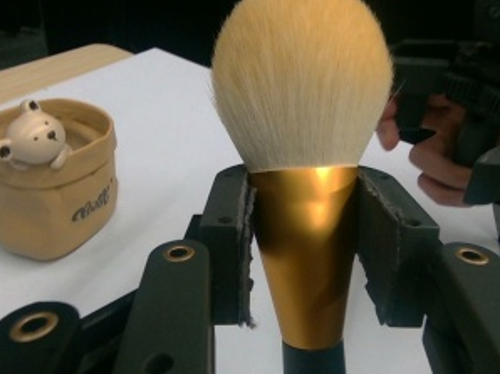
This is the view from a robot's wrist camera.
Input: So how far away from us is the gold ferrule near [309, 242] in this picture, in inches? Roughly is fine. Answer in JSON.
Output: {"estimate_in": 3}
Input: would the gold ferrule near [309, 242] be more than 2 inches across
Answer in JSON.
Output: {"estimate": false}
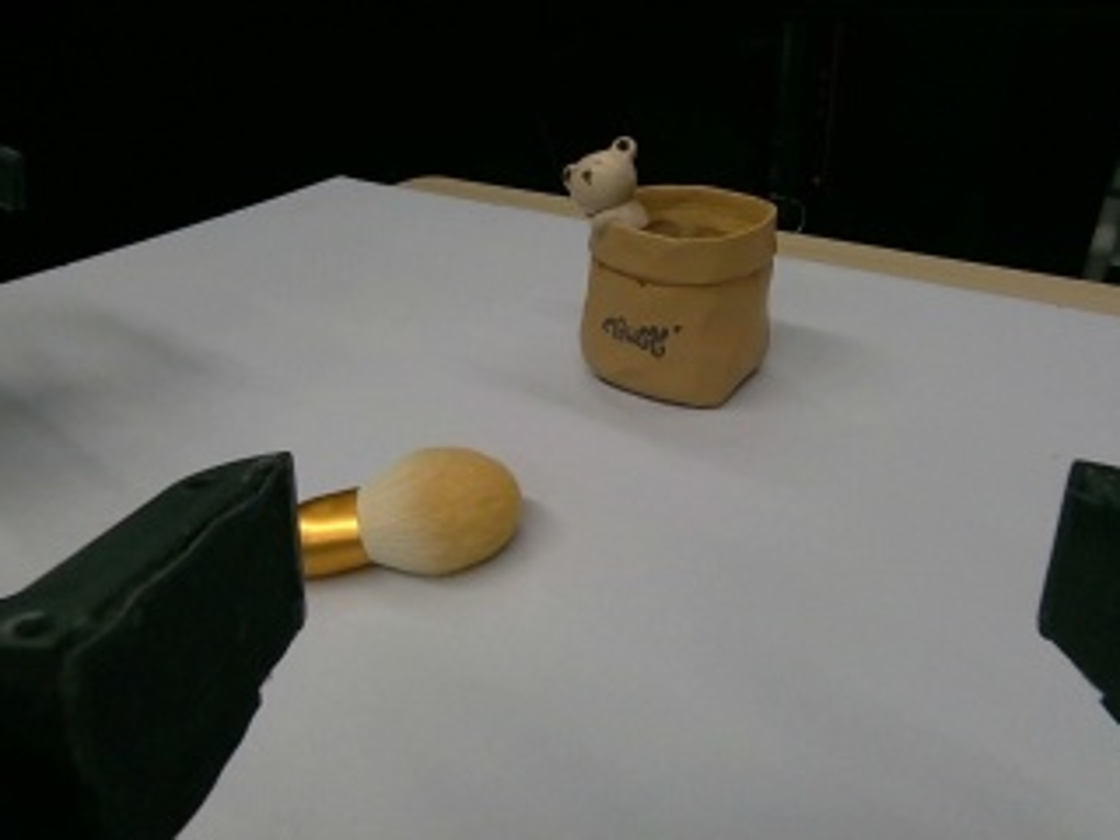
Input: So how far away from us is the tan pot near [677, 299] in this picture, in inches? Roughly is fine. Answer in JSON.
Output: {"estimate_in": 12}
Input: would the tan pot near [677, 299] be more than 2 inches across
Answer in JSON.
Output: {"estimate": true}
